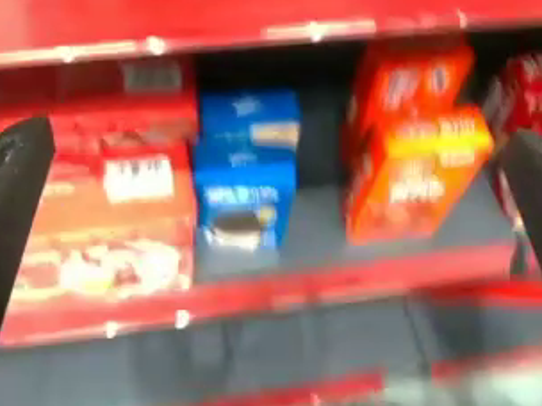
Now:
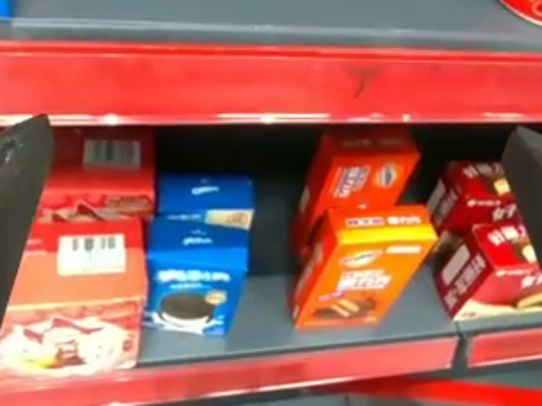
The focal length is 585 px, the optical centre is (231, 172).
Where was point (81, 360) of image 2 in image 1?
[138, 280]
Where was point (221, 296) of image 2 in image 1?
[272, 211]
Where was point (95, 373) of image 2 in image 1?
[154, 291]
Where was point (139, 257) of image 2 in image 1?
[186, 178]
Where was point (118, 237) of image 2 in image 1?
[164, 161]
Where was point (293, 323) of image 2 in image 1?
[346, 233]
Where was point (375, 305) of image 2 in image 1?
[430, 212]
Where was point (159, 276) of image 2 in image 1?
[208, 195]
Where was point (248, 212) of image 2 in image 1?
[294, 125]
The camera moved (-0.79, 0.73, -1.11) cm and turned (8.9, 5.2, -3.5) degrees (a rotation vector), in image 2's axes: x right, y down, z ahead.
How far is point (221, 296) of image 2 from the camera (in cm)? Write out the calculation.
Match in image 1: (272, 211)
Lens distortion: small
Without the rotation = (272, 211) rotated by (-8.9, -5.2, 3.5) degrees = (214, 305)
Disparity in y = 305 - 296 = 9 px, too small to triangulate
Depth ≈ 61.9 cm
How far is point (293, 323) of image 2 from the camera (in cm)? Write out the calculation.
Match in image 1: (346, 233)
Lens distortion: small
Without the rotation = (346, 233) rotated by (-8.9, -5.2, 3.5) degrees = (287, 331)
Disparity in y = 331 - 323 = 8 px, too small to triangulate
Depth ≈ 68.3 cm
